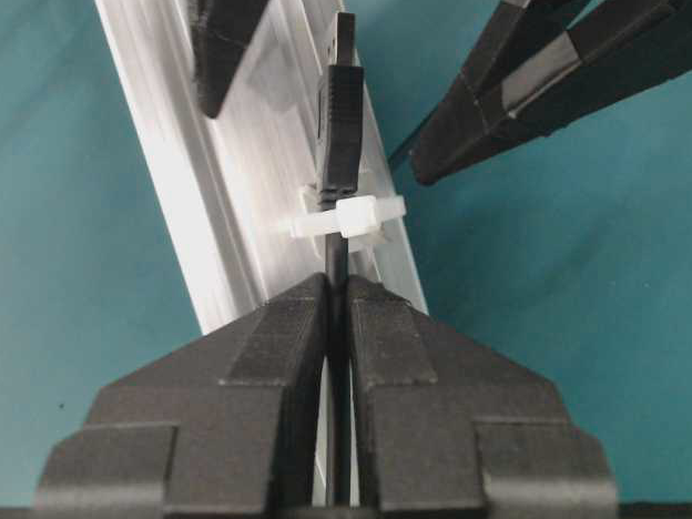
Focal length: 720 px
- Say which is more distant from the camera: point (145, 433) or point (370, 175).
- point (370, 175)
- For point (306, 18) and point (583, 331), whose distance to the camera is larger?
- point (583, 331)
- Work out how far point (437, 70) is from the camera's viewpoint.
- 218 mm
